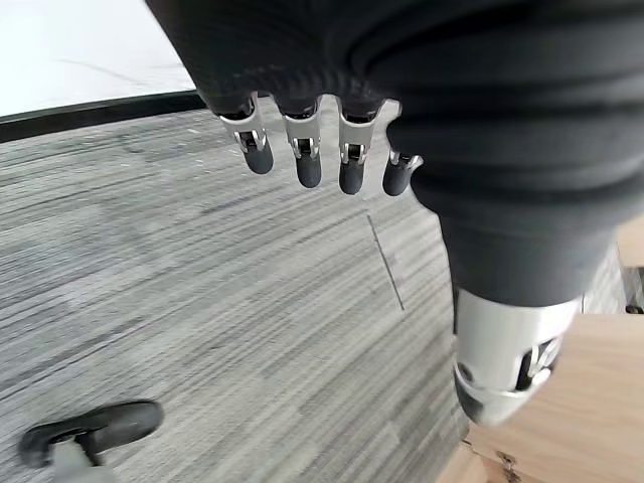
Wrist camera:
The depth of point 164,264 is 21.7 in.
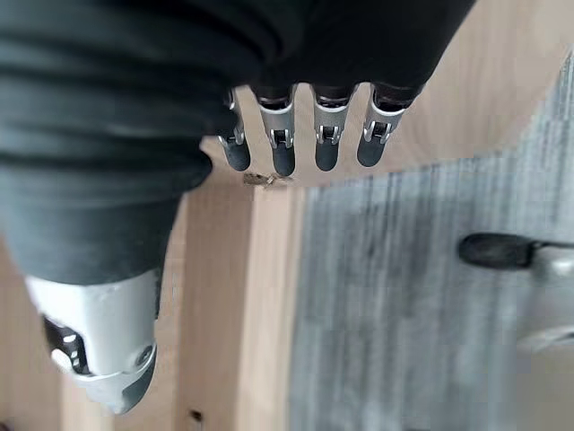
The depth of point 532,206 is 19.6 in.
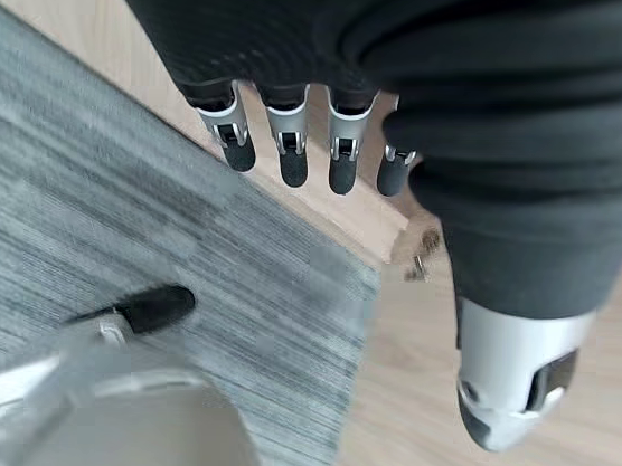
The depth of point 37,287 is 19.9 in.
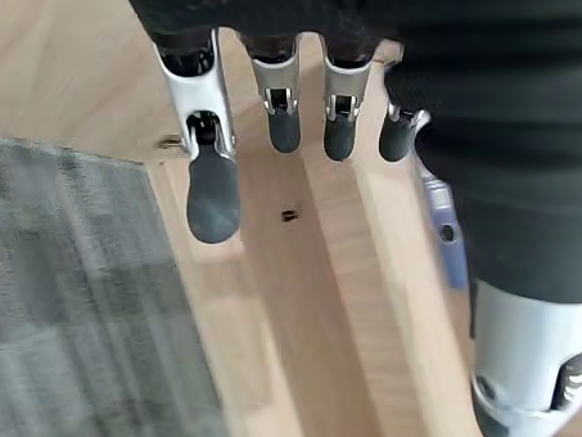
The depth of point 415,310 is 16.4 in.
